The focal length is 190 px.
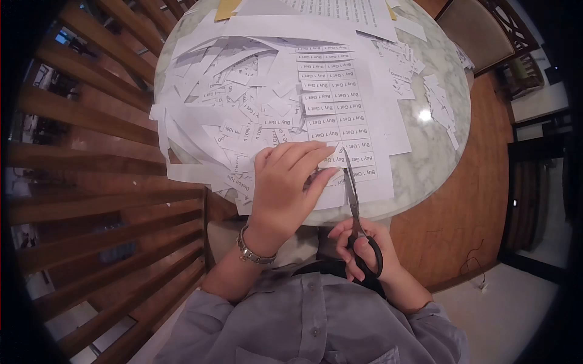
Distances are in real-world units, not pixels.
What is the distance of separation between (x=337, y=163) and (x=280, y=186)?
3.32 inches

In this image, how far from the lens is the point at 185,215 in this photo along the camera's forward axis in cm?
74.1

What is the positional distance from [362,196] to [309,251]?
0.20m

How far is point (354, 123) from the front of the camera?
0.23 m

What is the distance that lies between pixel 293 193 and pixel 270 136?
0.335ft

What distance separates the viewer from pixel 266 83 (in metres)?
0.23

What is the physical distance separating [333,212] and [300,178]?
9.5 centimetres

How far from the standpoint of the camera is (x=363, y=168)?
8.78 inches

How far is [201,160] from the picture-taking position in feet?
0.79

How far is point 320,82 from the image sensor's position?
0.23 meters

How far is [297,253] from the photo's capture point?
1.146 ft

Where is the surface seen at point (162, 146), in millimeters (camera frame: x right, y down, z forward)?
(-218, -57, 253)

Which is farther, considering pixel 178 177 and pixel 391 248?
pixel 178 177

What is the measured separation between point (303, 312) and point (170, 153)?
30.6cm

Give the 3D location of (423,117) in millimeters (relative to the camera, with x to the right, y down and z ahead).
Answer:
(211, -102, 237)

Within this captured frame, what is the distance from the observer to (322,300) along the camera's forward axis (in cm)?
21.4

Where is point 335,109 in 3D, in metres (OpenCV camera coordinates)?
(0.055, -0.093, 0.227)

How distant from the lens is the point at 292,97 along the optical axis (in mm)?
235

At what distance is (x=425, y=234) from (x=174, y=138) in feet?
4.29
